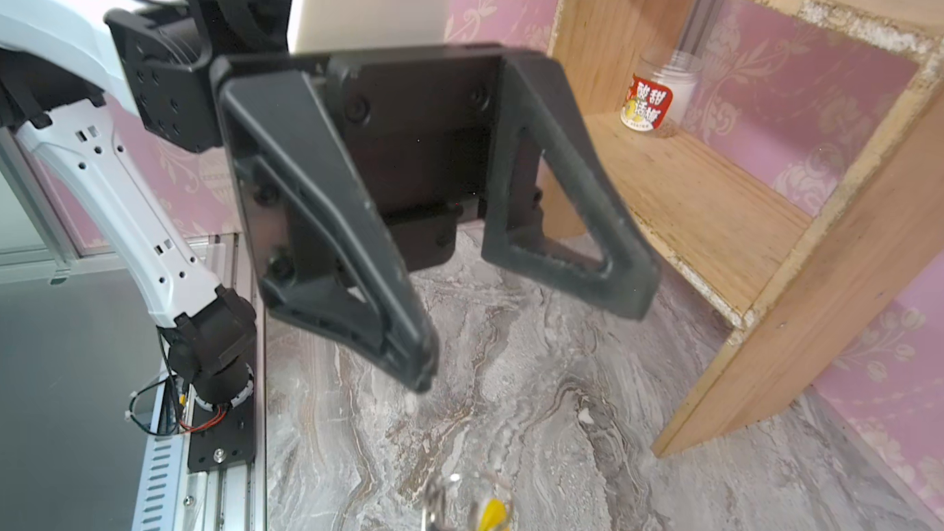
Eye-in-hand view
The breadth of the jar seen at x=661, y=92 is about 8.1 centimetres.
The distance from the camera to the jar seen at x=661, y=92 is 60.3 centimetres.
